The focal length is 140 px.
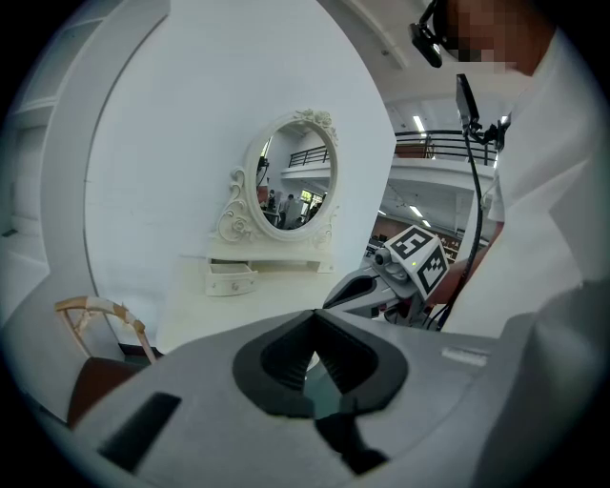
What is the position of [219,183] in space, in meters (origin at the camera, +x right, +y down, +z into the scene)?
(-0.395, -0.269, 0.559)

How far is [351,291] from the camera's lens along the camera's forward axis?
0.723 feet

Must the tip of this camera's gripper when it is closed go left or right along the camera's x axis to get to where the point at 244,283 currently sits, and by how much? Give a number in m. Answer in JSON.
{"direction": "left", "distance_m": 0.236}

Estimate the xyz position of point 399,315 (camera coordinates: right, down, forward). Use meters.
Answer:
(0.142, 0.113, 0.187)

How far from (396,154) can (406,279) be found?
4.611 meters

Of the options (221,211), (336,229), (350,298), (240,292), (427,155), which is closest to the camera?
(350,298)

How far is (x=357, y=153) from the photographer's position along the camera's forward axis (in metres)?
0.952

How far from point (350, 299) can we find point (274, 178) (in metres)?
0.749

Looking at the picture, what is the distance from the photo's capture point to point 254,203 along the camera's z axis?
63.6 cm

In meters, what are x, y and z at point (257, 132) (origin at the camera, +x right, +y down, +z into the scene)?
(-0.240, -0.531, 0.570)

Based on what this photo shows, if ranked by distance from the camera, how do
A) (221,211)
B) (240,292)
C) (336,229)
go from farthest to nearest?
(336,229)
(221,211)
(240,292)

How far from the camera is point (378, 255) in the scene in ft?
0.730

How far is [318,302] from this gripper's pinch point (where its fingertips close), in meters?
0.537

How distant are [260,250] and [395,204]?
587.7cm

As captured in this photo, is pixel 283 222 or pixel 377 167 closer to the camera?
pixel 283 222

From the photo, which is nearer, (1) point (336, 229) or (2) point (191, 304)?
(2) point (191, 304)

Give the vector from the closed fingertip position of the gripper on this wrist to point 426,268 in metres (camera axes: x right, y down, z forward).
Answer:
(0.144, -0.021, 0.042)

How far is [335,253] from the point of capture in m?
1.151

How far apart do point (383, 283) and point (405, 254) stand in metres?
0.054

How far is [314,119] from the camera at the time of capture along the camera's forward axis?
2.095 feet

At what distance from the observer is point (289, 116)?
1.880ft

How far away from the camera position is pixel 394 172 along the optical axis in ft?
10.448

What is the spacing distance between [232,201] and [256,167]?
193mm

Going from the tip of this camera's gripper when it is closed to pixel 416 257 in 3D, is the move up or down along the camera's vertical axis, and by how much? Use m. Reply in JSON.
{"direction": "up", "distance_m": 0.034}

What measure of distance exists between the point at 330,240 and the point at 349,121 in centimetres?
87.2

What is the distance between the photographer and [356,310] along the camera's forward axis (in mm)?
184

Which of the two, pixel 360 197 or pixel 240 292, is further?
pixel 360 197
